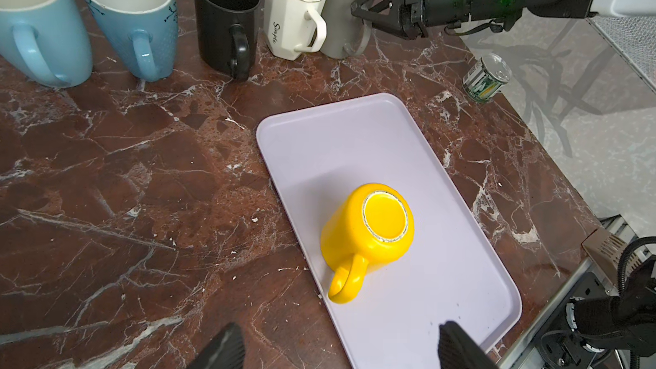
If this picture were rotated 90 degrees counterclockwise, which of the yellow mug at (366,235) or the white mug at (289,22) would be further left? the white mug
If you rotated this photo by 180 degrees, would the white mug at (289,22) be the higher of the two, compared with the yellow mug at (366,235)? no
